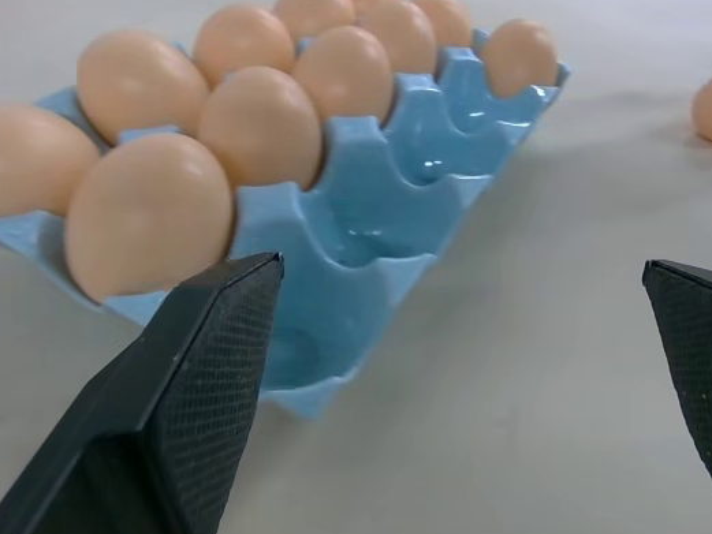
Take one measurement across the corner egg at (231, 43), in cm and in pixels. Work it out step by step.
Actual size ≈ 3.4 cm
Edges: (193, 52), (288, 31)
Size in pixels = sqrt((288 - 193)^2 + (52 - 31)^2) = 97 px
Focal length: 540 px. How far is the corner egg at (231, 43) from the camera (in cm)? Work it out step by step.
Depth = focal length * actual size / size in pixels = 540 * 3.4 / 97 = 18.9 cm
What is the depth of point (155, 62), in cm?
16.3
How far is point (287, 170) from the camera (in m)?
0.157
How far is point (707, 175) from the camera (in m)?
0.263
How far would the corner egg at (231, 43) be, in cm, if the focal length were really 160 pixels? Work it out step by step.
Depth = focal length * actual size / size in pixels = 160 * 3.4 / 97 = 5.6 cm
